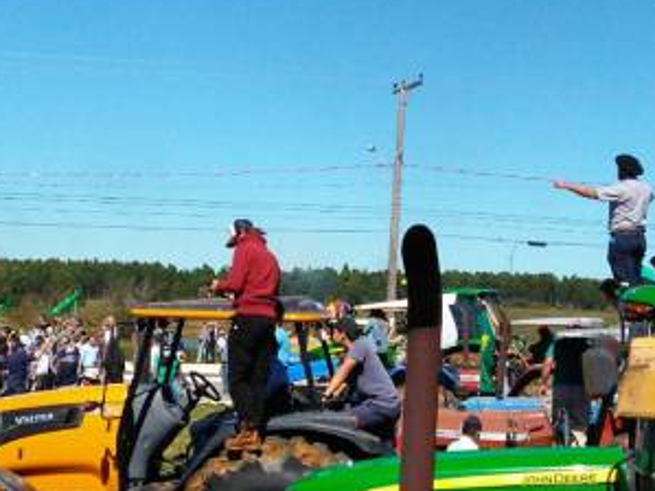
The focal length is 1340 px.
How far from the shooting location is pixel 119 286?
250 ft

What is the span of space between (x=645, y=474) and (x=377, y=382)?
15.6ft

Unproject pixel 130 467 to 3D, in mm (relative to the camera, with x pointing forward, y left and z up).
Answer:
(10077, 1482, -1669)

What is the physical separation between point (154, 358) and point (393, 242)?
30245 millimetres

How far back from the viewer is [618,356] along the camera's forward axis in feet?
20.0

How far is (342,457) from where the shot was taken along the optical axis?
31.1 feet

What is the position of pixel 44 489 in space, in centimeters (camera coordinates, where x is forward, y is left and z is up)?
(1031, 217, -188)

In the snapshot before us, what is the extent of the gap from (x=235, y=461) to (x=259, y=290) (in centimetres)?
119

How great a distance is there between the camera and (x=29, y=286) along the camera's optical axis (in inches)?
2937

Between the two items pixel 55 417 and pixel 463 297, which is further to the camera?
pixel 463 297

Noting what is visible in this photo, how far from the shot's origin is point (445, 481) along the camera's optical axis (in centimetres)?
690

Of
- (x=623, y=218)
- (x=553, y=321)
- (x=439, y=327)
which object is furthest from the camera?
(x=553, y=321)

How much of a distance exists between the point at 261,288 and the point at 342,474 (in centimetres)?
225

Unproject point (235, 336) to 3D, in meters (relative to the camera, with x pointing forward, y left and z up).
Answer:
(9.42, 0.65, -0.64)

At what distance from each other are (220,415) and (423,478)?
7.57 meters

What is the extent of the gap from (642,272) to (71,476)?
4545mm

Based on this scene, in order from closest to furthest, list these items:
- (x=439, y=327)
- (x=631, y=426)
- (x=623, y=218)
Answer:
(x=439, y=327) < (x=631, y=426) < (x=623, y=218)

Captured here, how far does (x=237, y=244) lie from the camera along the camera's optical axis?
956 centimetres

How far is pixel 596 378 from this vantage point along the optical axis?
230 inches

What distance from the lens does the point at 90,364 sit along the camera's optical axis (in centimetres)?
2611

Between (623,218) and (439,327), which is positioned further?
(623,218)

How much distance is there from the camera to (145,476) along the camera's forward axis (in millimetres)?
10183
